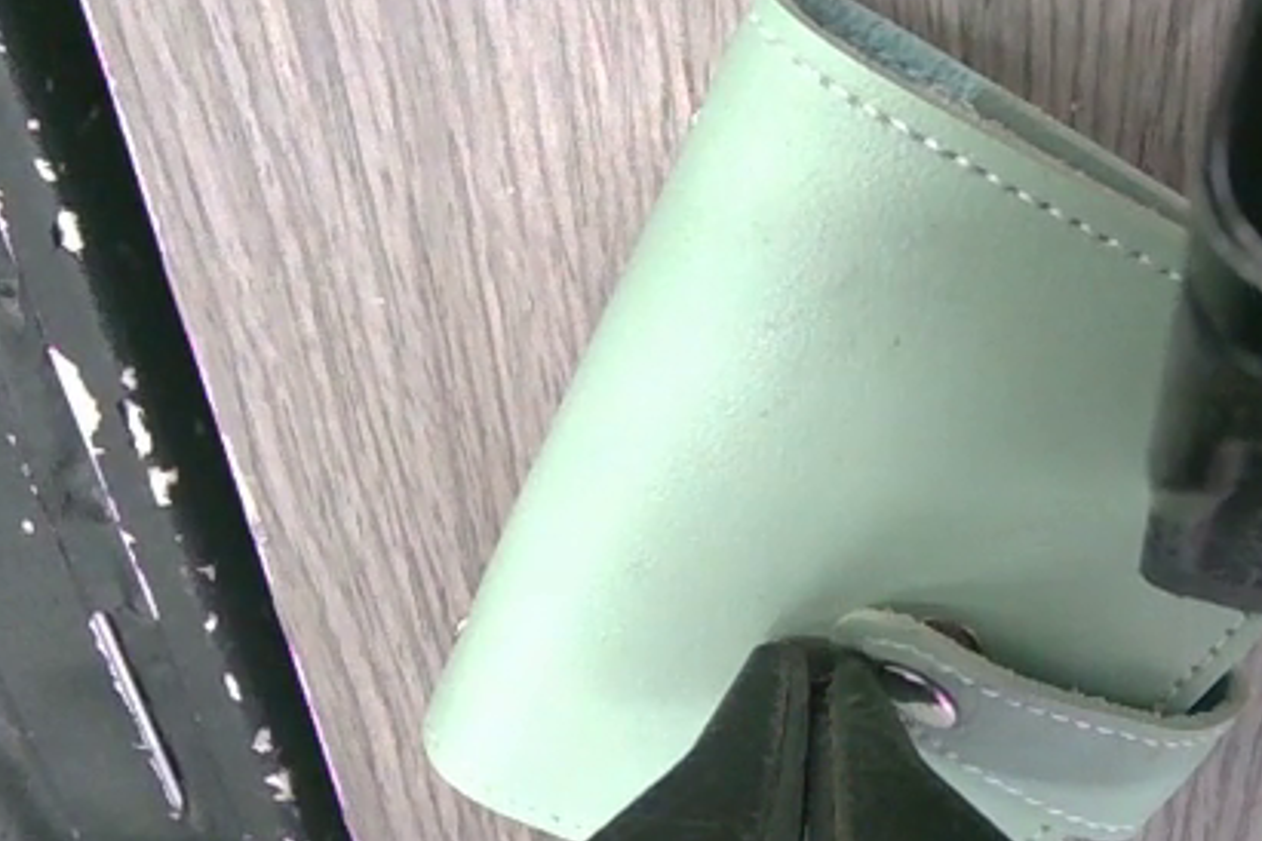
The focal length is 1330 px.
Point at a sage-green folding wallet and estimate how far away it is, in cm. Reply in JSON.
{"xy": [842, 458], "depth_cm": 13.1}
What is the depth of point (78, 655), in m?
0.188
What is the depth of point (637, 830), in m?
0.091
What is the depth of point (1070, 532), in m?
0.134
